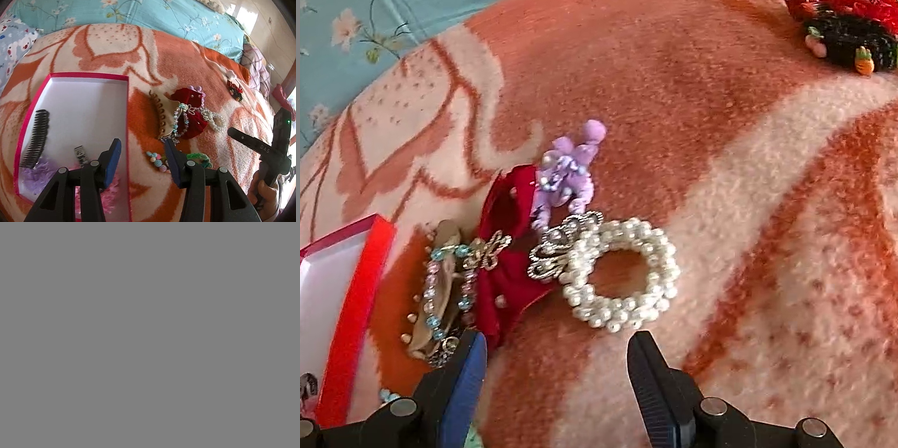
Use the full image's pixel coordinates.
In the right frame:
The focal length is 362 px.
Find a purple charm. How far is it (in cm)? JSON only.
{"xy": [569, 172], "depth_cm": 22.4}
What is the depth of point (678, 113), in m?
0.213
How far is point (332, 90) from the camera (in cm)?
48.4
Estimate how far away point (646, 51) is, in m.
0.259
